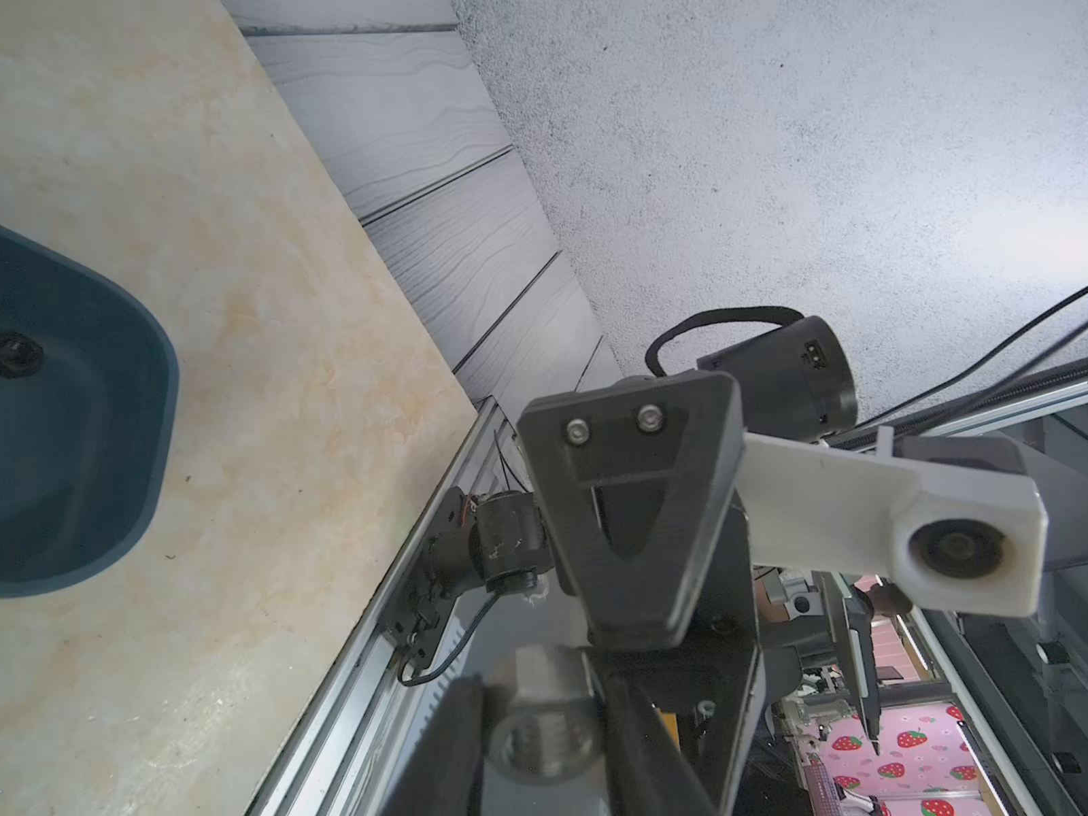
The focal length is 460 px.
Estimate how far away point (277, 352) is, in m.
0.418
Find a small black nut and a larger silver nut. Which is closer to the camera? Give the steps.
Small black nut: pixel (9, 352), depth ≈ 24.8 cm
Larger silver nut: pixel (540, 701), depth ≈ 8.1 cm
Compare the depths: 8.1 < 24.8
Closer to the camera: larger silver nut
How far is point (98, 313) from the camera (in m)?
0.260
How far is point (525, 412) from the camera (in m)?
0.137
